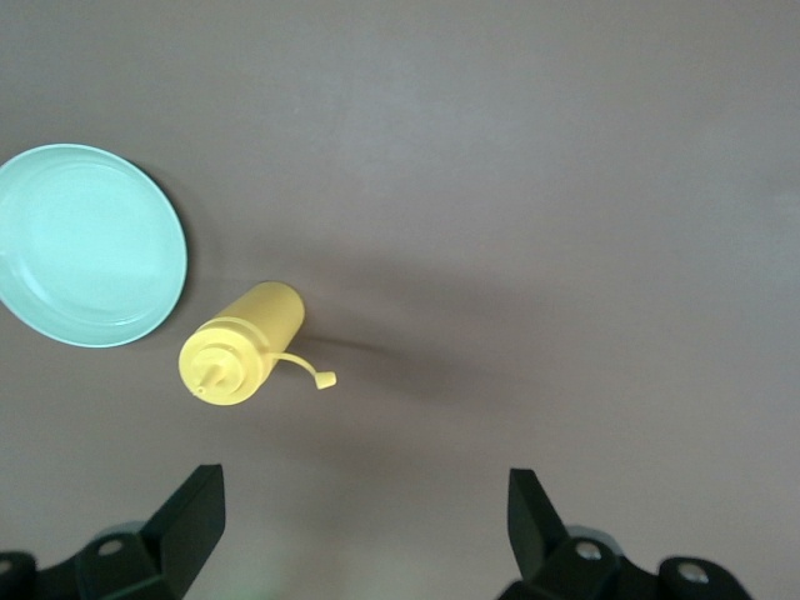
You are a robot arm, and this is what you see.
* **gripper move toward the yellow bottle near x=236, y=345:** 107 millimetres to the left, 7 millimetres up, 188 millimetres forward
